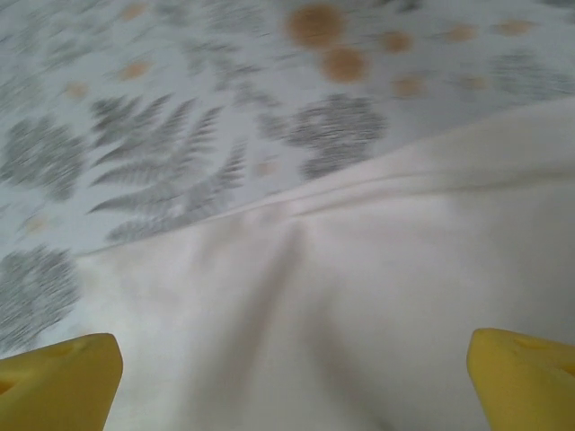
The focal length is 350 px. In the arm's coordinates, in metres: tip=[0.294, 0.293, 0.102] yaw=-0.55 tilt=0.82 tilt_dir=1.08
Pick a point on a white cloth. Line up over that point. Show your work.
White cloth: pixel (320, 307)
Where the gripper would land: (304, 352)
Error right in the picture ≈ 0.009 m
Error up in the picture ≈ 0.021 m
Picture right, in the arm's axes = (cos(yaw), sin(yaw)) = (cos(-0.55), sin(-0.55)) = (0.853, -0.523)
Picture up, in the arm's axes = (-sin(yaw), cos(yaw)) = (0.523, 0.853)
Move = error right · picture right + error up · picture up = 0.009 · (0.853, -0.523) + 0.021 · (0.523, 0.853) = (0.019, 0.013) m
New position = tip + move = (0.294, 0.293) + (0.019, 0.013) = (0.313, 0.306) m
Length of the move = √(0.019² + 0.013²) = 0.023 m
Already lined up (within 0.02 m)? 0.023 ≥ 0.02, so no
